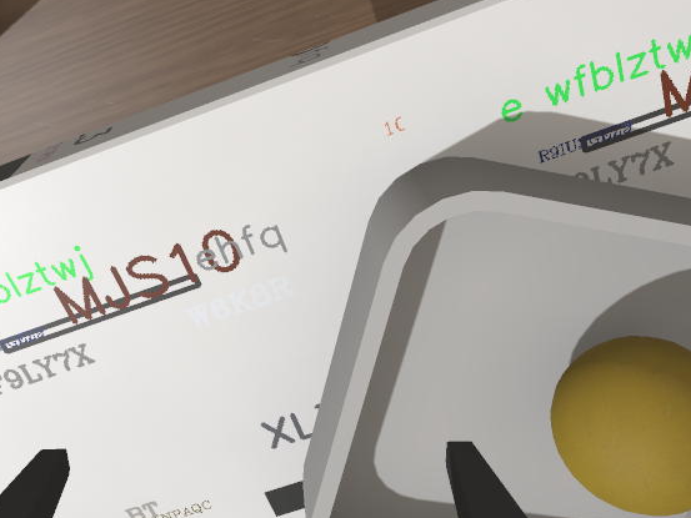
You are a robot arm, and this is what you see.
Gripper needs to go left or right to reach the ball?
right

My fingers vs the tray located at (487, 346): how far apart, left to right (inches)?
right 3

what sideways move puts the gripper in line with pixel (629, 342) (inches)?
right 4

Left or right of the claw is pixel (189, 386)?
left

